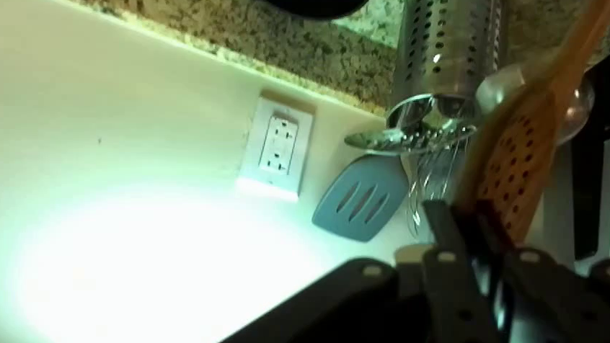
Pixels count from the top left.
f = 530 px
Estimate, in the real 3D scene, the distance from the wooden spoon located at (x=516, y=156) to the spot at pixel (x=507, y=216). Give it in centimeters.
2 cm
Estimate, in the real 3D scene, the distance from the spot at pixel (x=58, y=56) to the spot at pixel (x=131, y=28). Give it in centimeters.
8 cm
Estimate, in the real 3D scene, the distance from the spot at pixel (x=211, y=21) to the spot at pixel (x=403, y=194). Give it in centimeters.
30 cm
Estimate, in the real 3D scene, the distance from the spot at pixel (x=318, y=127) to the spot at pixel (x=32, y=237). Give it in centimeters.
32 cm
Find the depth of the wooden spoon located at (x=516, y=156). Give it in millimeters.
162 mm
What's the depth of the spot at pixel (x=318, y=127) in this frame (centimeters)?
65 cm
